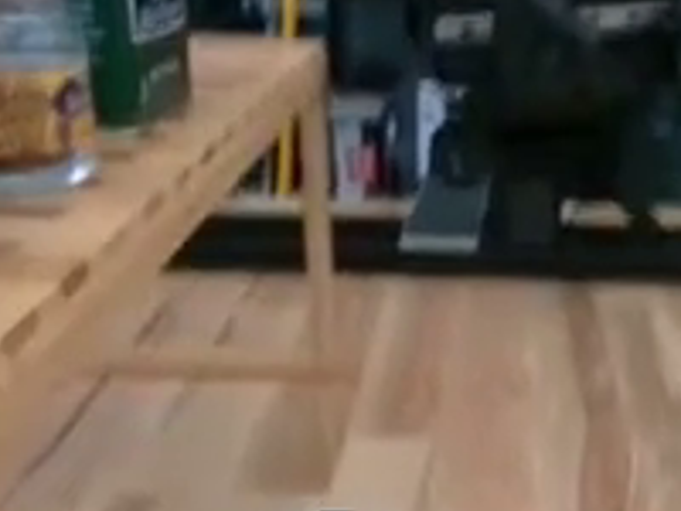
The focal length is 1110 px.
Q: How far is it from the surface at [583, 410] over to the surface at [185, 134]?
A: Approximately 27.4 cm.
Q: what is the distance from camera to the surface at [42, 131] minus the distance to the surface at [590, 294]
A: Approximately -40.9 cm.
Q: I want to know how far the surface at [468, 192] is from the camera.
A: Approximately 84.3 cm.
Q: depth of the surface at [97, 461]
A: Approximately 52.0 cm.
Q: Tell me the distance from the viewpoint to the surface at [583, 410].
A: Approximately 54.3 cm.
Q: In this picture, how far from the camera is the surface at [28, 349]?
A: Approximately 21.3 cm.
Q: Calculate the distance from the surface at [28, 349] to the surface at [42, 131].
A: Approximately 8.9 cm.
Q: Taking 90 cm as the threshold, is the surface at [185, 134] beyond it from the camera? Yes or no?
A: No.
